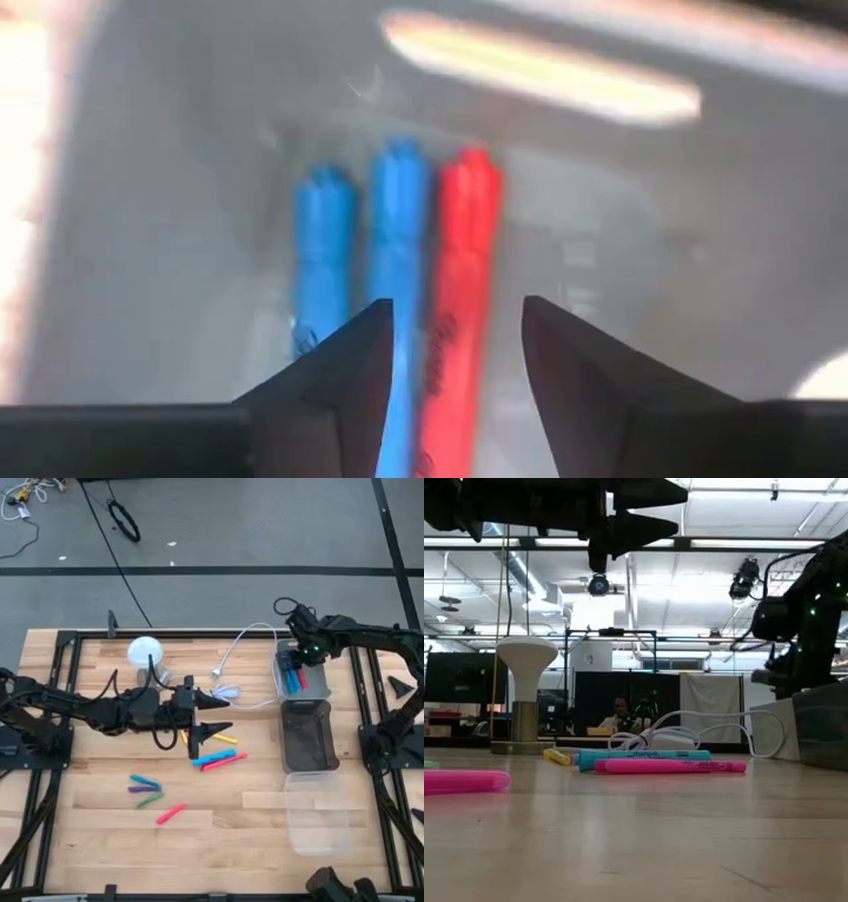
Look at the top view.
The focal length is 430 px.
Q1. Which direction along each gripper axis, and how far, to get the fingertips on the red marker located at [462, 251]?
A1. right by 1 mm, up by 10 mm, forward by 19 mm

